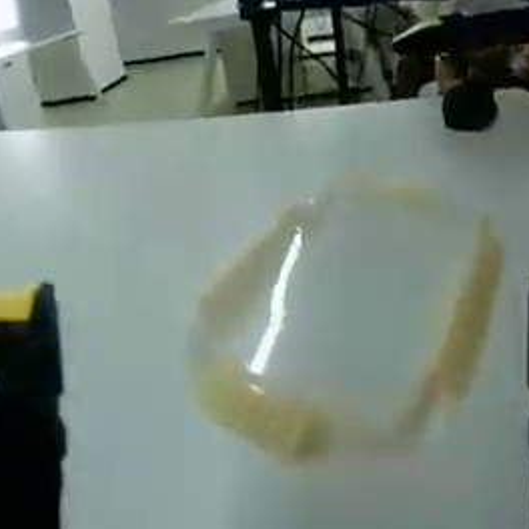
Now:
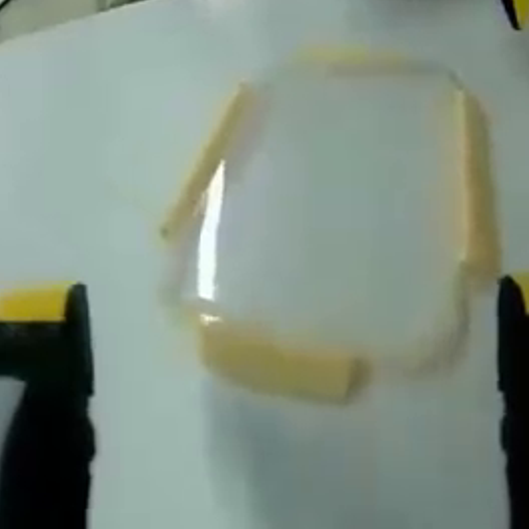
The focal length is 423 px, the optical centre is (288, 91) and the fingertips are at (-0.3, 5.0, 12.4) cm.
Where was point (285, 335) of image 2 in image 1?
[279, 394]
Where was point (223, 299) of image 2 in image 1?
[238, 365]
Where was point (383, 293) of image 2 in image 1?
[365, 381]
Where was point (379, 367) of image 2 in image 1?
[341, 435]
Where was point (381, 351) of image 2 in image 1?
[347, 422]
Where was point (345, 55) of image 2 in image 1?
[402, 187]
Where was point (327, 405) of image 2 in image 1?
[292, 458]
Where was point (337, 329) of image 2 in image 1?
[323, 397]
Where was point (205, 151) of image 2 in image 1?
[252, 250]
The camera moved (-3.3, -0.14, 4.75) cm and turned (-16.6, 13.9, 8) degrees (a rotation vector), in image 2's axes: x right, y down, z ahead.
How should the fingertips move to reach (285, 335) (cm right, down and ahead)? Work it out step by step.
Same point in image 1: (279, 394)
Lens distortion: too large to triangulate
Depth by eye ≈ 16.0 cm
Right of the camera ≈ -0.1 cm
Down from the camera ≈ 10.5 cm
Offset = (right, down, depth) − fingertips = (-0.1, 10.5, 16.0) − (-0.3, 5.0, 12.4) = (0.2, 5.5, 3.6) cm
Is that point where the fingertips would close? no
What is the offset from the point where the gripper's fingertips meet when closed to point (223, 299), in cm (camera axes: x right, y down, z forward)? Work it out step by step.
Same point in image 1: (238, 365)
Lens distortion: too large to triangulate
Depth by eye ≈ 17.8 cm
Right of the camera ≈ -3.0 cm
Down from the camera ≈ 9.7 cm
Offset = (right, down, depth) − fingertips = (-3.0, 9.7, 17.8) − (-0.3, 5.0, 12.4) = (-2.7, 4.7, 5.4) cm
Is that point where the fingertips would close? no
